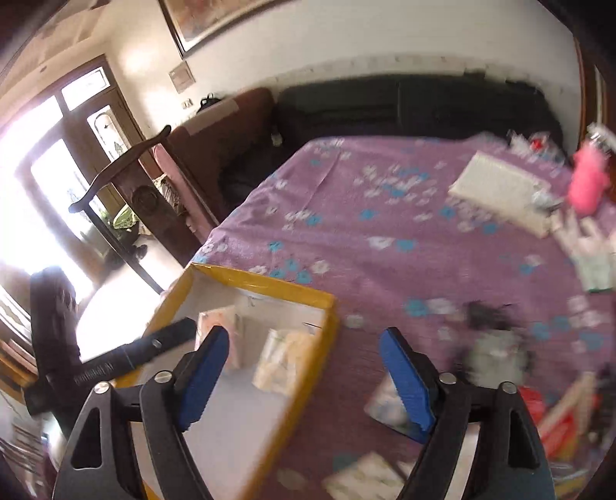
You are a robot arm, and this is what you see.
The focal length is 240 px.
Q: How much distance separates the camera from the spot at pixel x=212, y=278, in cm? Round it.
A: 33
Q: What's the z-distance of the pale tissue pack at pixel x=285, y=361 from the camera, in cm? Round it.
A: 22
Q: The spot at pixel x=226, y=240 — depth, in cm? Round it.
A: 39
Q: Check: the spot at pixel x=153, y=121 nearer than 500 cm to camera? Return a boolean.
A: true
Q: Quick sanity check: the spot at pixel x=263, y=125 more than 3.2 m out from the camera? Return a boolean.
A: false
